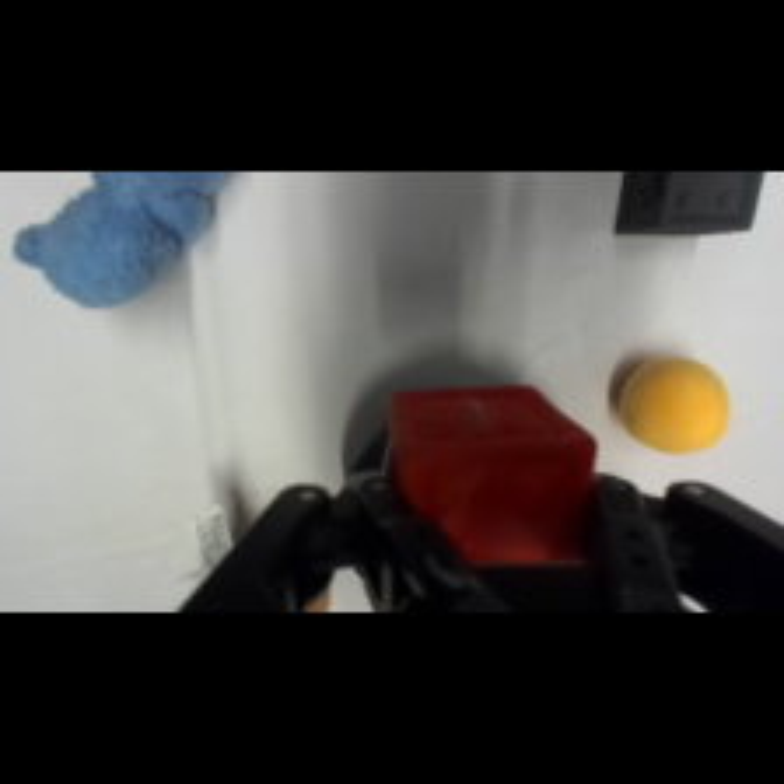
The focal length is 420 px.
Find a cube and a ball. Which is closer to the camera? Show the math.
Cube: pixel (488, 477), depth ≈ 12.6 cm
Ball: pixel (673, 400), depth ≈ 28.0 cm
Comparison: 12.6 < 28.0
Closer: cube
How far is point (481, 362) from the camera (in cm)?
31.9
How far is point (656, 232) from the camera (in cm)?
26.3
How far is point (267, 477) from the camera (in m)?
0.339
